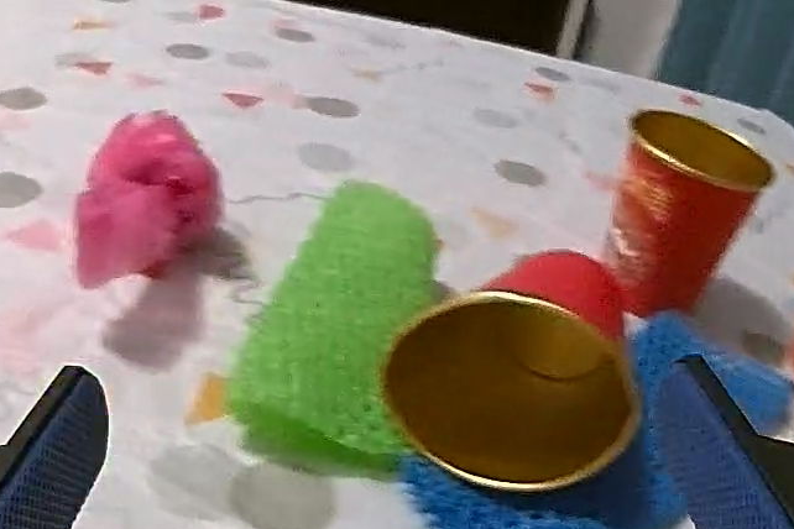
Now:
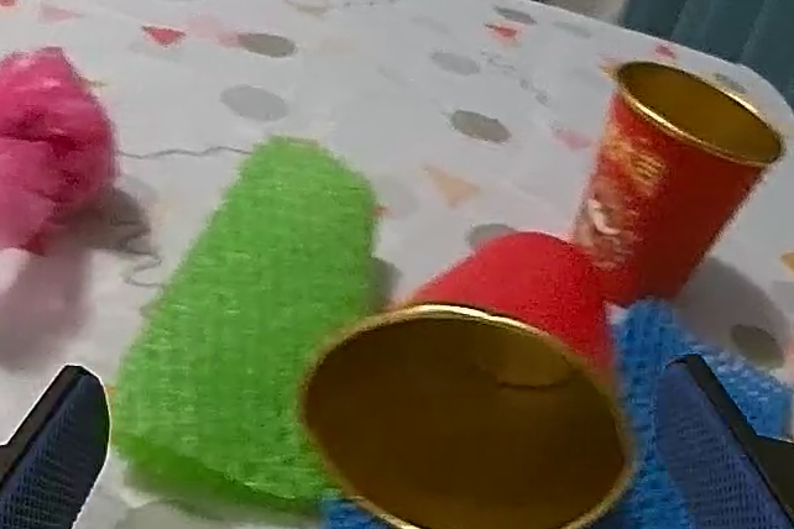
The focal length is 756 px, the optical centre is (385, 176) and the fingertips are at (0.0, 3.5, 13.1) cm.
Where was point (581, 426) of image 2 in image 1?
[599, 389]
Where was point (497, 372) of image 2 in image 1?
[536, 361]
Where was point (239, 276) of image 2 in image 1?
[330, 286]
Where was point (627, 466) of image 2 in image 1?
[633, 415]
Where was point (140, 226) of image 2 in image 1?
[239, 257]
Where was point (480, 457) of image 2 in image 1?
[522, 423]
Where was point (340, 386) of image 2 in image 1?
[410, 364]
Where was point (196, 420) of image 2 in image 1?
[301, 394]
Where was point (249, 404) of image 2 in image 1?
[341, 383]
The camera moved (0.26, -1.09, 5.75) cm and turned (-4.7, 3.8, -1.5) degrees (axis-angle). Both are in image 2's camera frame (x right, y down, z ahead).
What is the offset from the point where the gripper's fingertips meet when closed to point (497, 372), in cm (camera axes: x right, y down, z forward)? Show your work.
Match in image 1: (536, 361)
Lens distortion: small
Corrected for the turn = (536, 361) rotated by (4.7, -3.8, 1.5) degrees = (478, 298)
Disparity in y = 298 - 372 = -74 px
Pixels from centre = 298 - 176 = 122 px
Depth = (focal length · move down - pixels from centre · move ahead) / disparity = (756 · (-1.09) - 122 · 5.75) / (-74) = (-824.04 - 701.5) / (-74) = -1525.54 / (-74) = 20.6 cm
Right of the camera ≈ 3.2 cm
Down from the camera ≈ 5.5 cm
From the fingertips = (right, down, depth) - fingertips = (3.2, 5.5, 20.6) - (0.0, 3.5, 13.1) = (3.2, 2.0, 7.5) cm
Between the fingers? no
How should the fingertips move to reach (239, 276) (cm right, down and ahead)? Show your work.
Match in image 1: (330, 286)
Lens distortion: small
Corrected for the turn = (330, 286) rotated by (4.7, -3.8, 1.5) degrees = (278, 222)
Disparity in y = 222 - 276 = -54 px
Pixels from centre = 222 - 176 = 46 px
Depth = (focal length · move down - pixels from centre · move ahead) / disparity = (756 · (-1.09) - 46 · 5.75) / (-54) = (-824.04 - 264.5) / (-54) = -1088.54 / (-54) = 20.2 cm
Right of the camera = (x - centre x) · depth / focal length = (239 - 385) · 20.2 / 756 = -3.9 cm
Down from the camera = (y - centre y) · depth / focal length = (276 - 176) · 20.2 / 756 = 2.7 cm
From the fingertips = (right, down, depth) - fingertips = (-3.9, 2.7, 20.2) - (0.0, 3.5, 13.1) = (-3.9, -0.8, 7.1) cm
Between the fingers? no
